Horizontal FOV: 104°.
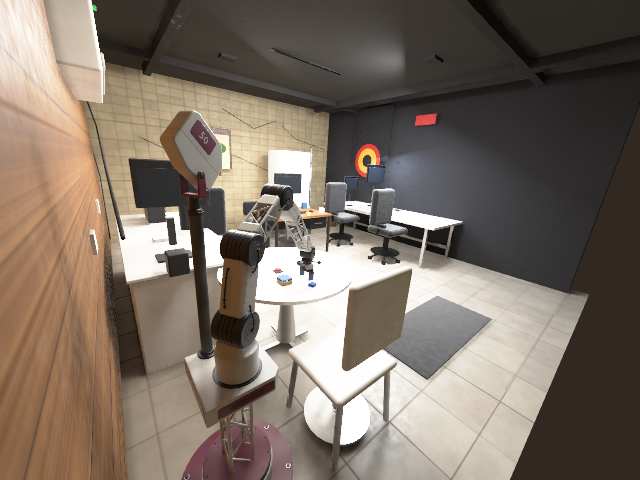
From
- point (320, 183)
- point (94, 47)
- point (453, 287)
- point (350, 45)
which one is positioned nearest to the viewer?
point (94, 47)

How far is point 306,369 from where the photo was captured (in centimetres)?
143.4

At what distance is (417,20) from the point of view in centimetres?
240.8

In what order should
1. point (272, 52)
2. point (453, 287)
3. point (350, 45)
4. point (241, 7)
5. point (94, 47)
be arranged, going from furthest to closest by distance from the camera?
point (453, 287)
point (272, 52)
point (350, 45)
point (241, 7)
point (94, 47)

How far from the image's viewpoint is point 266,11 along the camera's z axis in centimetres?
240.5

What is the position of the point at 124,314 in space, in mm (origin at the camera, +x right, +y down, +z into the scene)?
(-2029, 773, 2615)

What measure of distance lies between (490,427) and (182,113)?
2.47 meters

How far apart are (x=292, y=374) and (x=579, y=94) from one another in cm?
485.5

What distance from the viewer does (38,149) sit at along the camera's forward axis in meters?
0.68

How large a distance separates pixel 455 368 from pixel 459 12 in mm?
3132

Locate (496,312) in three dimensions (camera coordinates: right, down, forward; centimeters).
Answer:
(214.6, 88.2, 306.5)

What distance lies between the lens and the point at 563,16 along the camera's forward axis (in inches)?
87.51

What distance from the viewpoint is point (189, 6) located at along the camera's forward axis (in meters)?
2.15

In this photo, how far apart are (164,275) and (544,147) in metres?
5.00

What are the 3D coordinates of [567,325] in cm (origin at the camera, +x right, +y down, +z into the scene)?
(282.8, 97.7, 287.9)

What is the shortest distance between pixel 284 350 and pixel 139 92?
4.99 m

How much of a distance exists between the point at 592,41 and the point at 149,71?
18.439 ft

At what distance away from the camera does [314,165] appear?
7.07 metres

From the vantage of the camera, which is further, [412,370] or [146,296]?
[412,370]

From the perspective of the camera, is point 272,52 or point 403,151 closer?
point 272,52

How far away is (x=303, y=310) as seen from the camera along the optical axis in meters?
2.87

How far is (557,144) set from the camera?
11.639 ft
